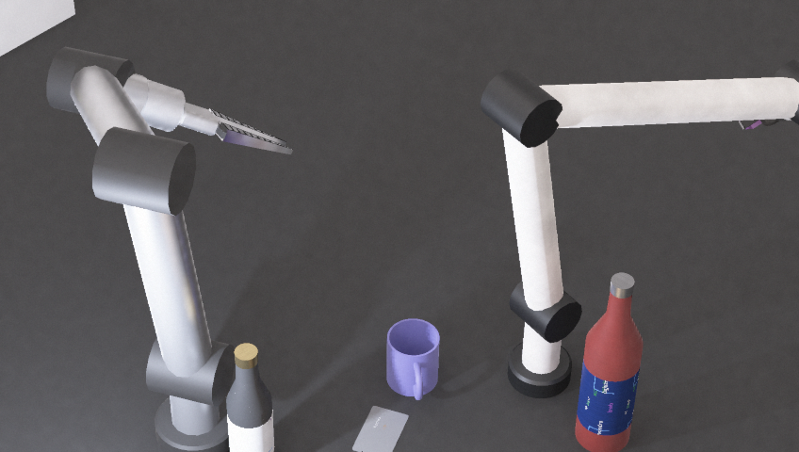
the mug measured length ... 0.1 m.
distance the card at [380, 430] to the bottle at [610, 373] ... 0.3 m.
